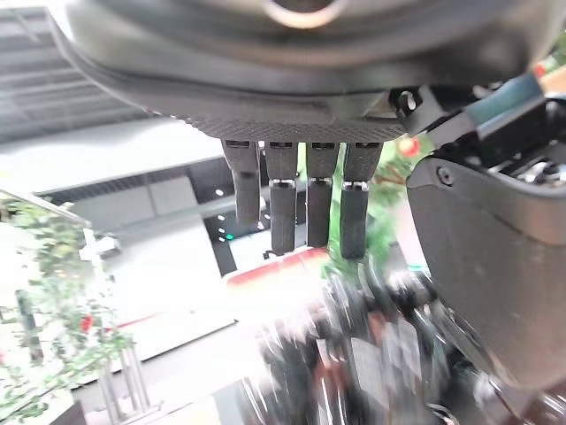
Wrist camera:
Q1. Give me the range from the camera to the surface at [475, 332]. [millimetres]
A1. 87 mm, roughly.

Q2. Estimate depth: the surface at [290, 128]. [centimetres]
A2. The surface at [290, 128] sits about 8.8 cm away.

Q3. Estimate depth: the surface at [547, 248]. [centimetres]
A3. 5.6 cm.

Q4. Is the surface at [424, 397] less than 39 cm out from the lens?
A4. yes

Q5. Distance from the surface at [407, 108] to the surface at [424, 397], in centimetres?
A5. ~17.1 cm

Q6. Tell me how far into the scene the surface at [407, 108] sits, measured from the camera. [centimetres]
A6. Roughly 6.4 cm.

